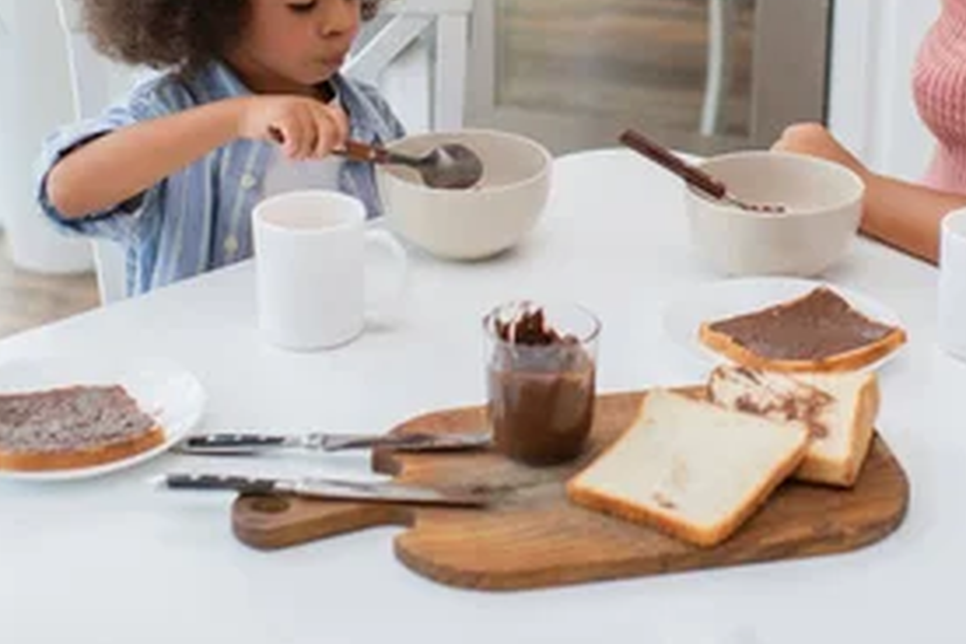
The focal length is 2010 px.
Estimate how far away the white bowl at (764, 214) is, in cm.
152.9
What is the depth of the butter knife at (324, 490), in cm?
117.6
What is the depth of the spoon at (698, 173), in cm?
156.9
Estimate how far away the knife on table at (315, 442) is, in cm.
124.0
